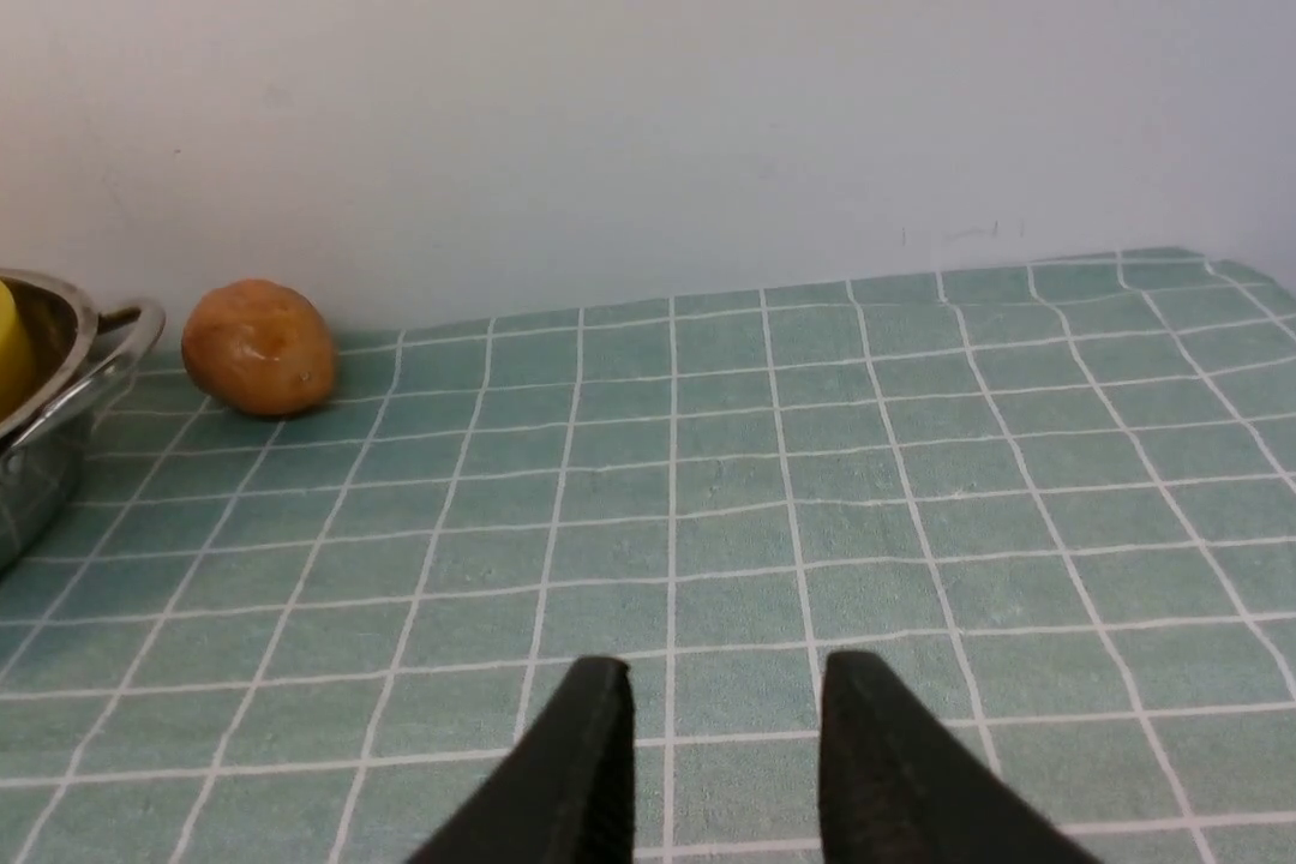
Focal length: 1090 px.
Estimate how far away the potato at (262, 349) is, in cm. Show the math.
Physical size ≈ 6.2 cm
Opposite edges: (237, 409), (289, 288)
Size in the image = √((289 − 237)² + (409 − 288)²) = 132 px
Distance = focal length × physical size / size in the image = 1090 × 6.2 / 132 = 51.2 cm
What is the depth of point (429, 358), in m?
0.566
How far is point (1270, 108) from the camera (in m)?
0.531
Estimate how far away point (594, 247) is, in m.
0.568
